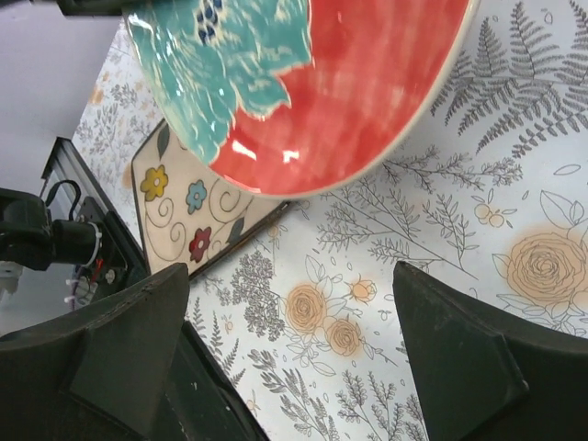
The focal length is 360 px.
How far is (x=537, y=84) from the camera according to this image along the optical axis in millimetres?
221

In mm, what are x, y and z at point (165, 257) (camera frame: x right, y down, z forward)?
(-146, 38, 409)

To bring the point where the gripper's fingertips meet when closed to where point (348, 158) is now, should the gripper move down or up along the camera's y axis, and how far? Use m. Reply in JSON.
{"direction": "up", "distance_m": 0.048}

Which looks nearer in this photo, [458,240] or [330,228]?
[458,240]

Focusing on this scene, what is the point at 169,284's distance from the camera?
0.124 meters

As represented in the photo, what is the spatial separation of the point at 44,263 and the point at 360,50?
486 mm

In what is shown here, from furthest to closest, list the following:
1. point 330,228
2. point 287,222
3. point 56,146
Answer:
point 56,146 > point 287,222 > point 330,228

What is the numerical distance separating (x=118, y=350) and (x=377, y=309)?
0.204 m

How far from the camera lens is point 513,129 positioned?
22.6cm

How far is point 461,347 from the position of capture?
0.088 m

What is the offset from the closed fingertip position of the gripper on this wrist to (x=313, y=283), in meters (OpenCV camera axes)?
(0.017, 0.029, 0.149)

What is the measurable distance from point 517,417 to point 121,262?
50.2 centimetres

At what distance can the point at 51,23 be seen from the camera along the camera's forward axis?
60.2 centimetres

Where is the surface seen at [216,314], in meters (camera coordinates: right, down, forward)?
(-0.078, 0.091, 0.363)

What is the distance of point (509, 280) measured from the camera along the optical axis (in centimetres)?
21.4

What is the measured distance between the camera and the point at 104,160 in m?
0.581

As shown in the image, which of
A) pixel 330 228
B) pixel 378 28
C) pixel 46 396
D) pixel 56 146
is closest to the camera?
pixel 46 396

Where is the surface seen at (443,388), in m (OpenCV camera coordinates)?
(0.041, 0.045, 0.098)

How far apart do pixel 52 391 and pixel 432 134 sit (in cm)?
25.8

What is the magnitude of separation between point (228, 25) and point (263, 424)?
11.86 inches

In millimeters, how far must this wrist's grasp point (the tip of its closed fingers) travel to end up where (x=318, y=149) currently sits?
63

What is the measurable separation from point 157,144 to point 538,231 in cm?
41.5

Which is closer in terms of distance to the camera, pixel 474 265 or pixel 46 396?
pixel 46 396

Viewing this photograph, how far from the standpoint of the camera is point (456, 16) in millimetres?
111

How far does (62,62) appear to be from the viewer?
64.1cm

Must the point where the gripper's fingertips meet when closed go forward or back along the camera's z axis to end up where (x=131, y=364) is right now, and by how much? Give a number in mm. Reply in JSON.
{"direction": "back", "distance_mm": 54}
